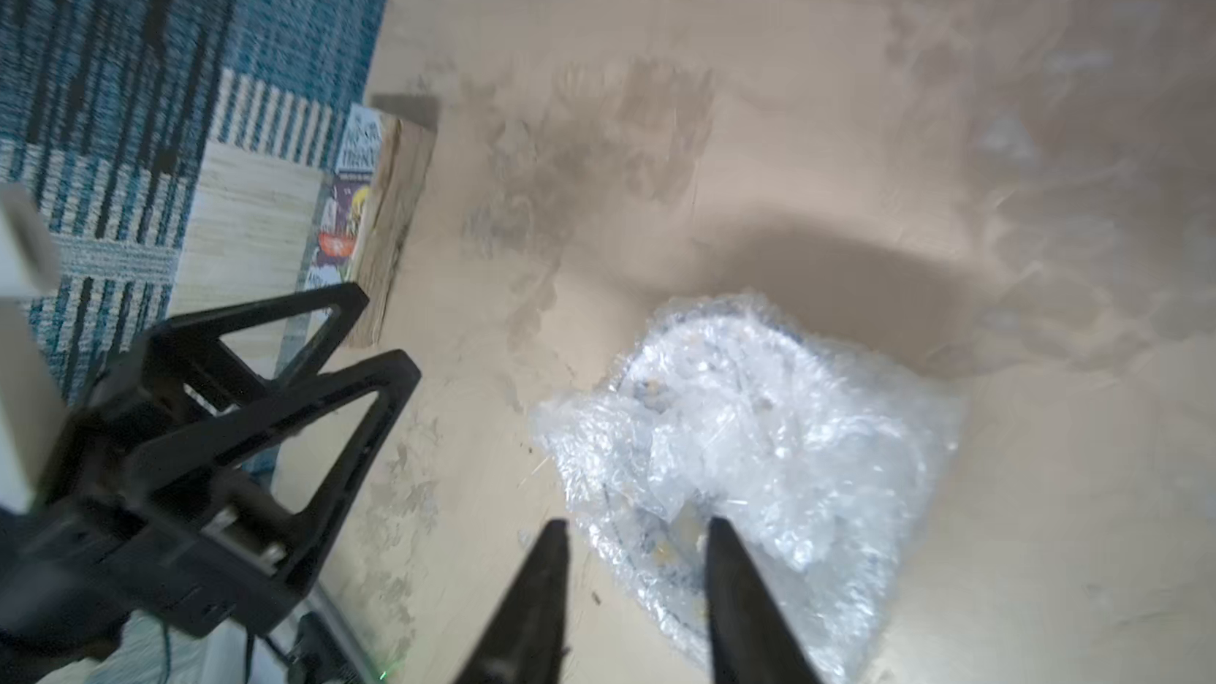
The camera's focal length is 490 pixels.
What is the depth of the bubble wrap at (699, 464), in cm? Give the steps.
True size ≈ 15.8 cm
Edge pixels: (560, 397), (898, 561)
Apparent size = √((898 - 560)² + (561 - 397)²) = 376 px
Distance from the camera = focal length · true size / apparent size = 490 · 15.8 / 376 = 20.6 cm
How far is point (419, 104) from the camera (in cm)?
47.4
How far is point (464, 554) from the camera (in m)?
0.370
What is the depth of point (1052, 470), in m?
0.191
